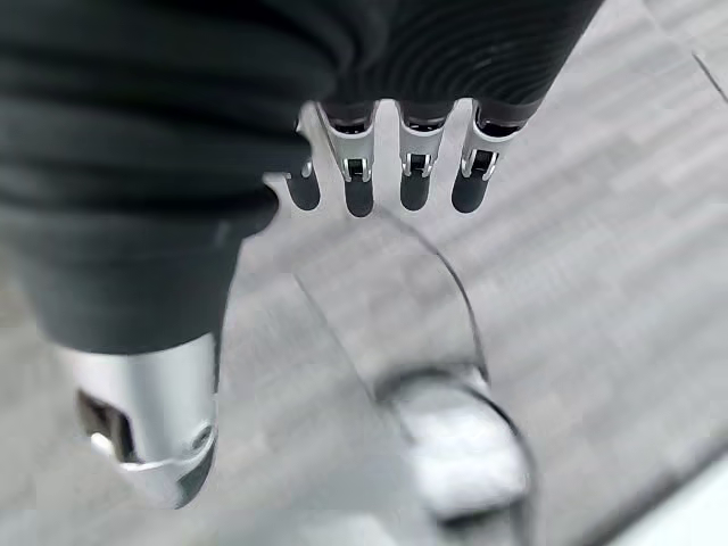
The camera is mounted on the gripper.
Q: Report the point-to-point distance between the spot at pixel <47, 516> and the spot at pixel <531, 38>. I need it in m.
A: 0.806 m
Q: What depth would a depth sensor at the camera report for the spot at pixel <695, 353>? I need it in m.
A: 0.647 m
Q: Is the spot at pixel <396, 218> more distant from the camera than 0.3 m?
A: yes
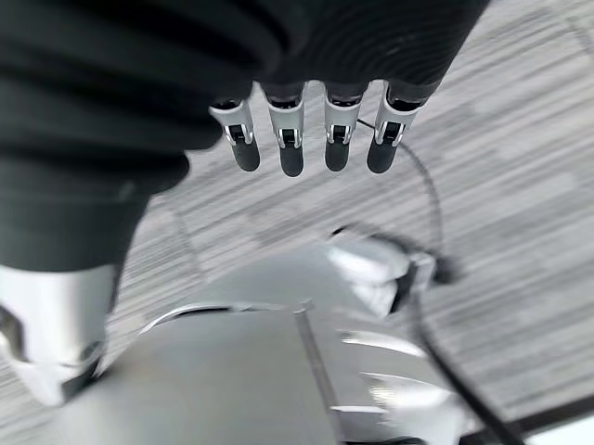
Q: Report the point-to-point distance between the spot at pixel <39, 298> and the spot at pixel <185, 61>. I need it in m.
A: 0.072 m
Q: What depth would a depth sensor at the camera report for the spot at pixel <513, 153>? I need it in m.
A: 0.571 m
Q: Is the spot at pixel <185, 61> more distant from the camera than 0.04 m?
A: yes
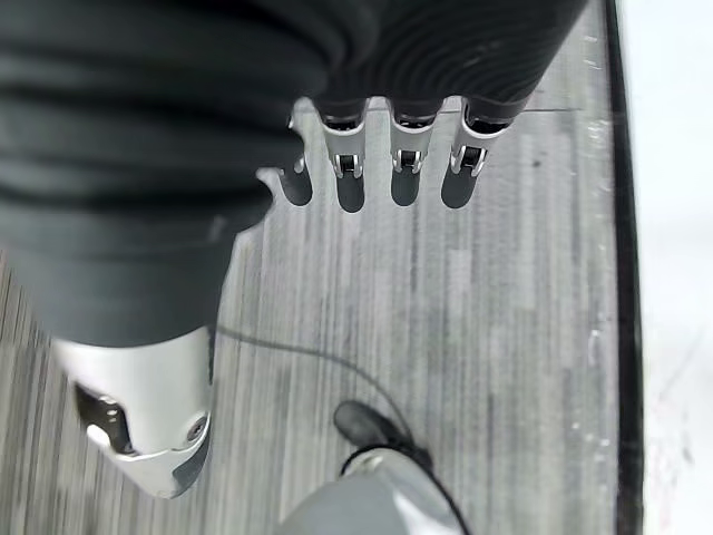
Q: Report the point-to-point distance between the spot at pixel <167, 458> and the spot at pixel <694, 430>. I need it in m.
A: 0.657 m
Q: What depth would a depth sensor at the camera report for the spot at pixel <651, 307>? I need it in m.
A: 0.545 m
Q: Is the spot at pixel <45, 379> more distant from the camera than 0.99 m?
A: no
